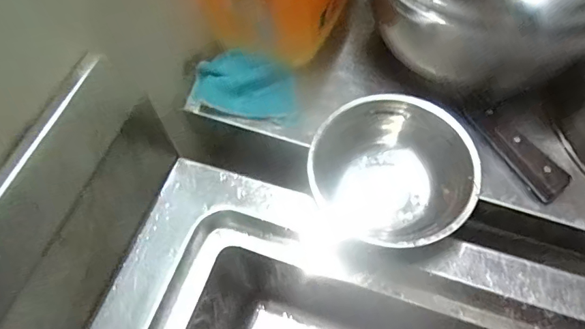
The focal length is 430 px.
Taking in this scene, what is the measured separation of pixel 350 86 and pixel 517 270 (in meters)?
0.255

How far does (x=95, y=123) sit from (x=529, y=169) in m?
0.396

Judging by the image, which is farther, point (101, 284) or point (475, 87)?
point (475, 87)

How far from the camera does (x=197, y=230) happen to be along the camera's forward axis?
0.420 metres

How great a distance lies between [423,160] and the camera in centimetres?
40.8

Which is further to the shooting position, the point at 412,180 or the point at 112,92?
the point at 412,180

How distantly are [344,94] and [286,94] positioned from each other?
0.069m

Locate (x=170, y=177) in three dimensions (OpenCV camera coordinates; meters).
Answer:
(-0.128, 0.014, 0.448)

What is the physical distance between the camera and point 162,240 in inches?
16.46

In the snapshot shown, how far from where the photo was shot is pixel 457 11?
1.243 feet

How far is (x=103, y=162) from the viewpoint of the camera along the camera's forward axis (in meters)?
0.339

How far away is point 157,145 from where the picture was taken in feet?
1.354

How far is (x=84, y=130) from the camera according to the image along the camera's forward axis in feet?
1.059

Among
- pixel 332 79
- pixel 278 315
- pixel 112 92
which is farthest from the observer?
pixel 278 315

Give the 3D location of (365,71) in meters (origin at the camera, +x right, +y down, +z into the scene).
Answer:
(0.085, -0.109, 0.503)

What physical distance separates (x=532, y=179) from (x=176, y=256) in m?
0.355

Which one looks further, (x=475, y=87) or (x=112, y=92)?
(x=475, y=87)

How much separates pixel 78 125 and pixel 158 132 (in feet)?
0.311

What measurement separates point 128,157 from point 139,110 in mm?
42

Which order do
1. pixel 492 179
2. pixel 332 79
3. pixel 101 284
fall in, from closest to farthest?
1. pixel 101 284
2. pixel 492 179
3. pixel 332 79

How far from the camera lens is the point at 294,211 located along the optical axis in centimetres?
42.7

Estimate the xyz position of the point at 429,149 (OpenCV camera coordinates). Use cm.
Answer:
(13.0, -1.4, 40.5)

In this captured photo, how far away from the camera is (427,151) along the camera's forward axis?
40.6 cm
